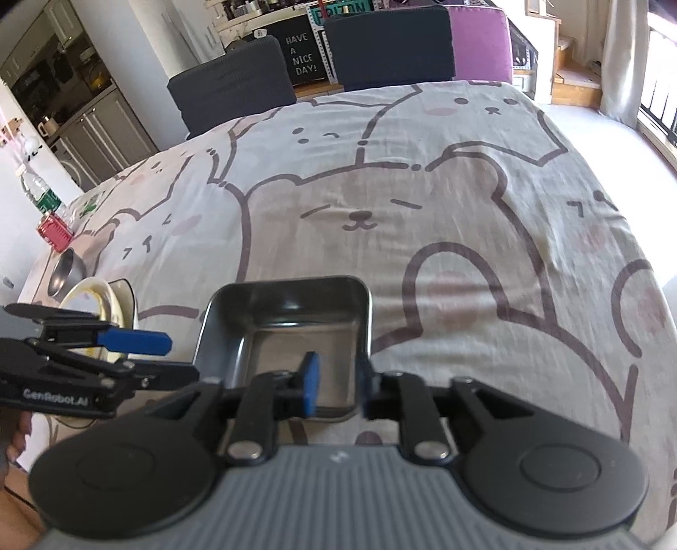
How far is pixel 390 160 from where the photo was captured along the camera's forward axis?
1.233ft

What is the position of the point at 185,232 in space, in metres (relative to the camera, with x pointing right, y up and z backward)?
(-0.216, 0.077, -0.402)

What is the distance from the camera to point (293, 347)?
269 mm

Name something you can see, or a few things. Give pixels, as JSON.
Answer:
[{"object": "water bottle", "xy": [42, 198]}, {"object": "small steel bowl", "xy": [65, 270]}]

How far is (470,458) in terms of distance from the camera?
0.169ft

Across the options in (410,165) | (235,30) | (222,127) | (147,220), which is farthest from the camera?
(235,30)

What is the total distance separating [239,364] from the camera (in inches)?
10.35

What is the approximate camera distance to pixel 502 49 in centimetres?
122.8

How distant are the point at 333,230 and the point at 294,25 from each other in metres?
1.92

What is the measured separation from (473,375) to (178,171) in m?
0.58

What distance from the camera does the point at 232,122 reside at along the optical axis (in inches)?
22.35

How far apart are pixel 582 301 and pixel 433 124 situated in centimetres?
32.1

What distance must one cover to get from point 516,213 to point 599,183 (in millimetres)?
150

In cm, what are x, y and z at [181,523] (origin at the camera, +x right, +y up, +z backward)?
(-2.5, -3.8, -3.5)

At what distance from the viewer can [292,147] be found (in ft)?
1.47

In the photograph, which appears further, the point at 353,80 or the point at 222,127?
the point at 353,80

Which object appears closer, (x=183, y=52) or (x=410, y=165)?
(x=410, y=165)

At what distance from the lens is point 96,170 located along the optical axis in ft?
7.14
